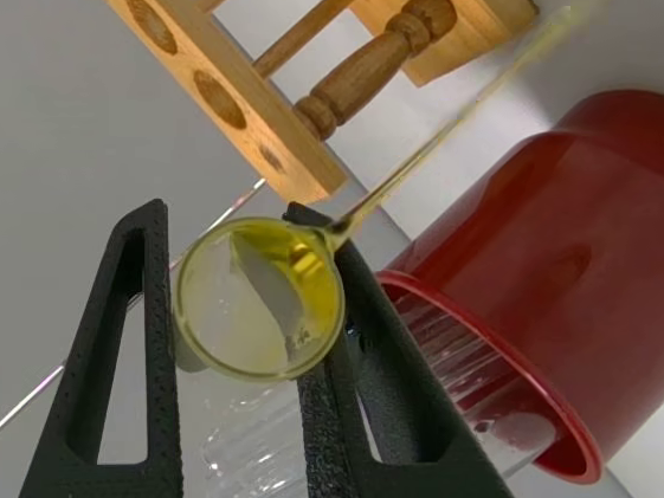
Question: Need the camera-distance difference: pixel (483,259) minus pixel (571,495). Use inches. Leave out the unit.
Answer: -11.6

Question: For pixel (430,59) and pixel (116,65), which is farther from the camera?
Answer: pixel (116,65)

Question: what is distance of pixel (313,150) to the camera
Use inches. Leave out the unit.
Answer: 8.6

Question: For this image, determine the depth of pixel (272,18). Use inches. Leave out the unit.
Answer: 14.8

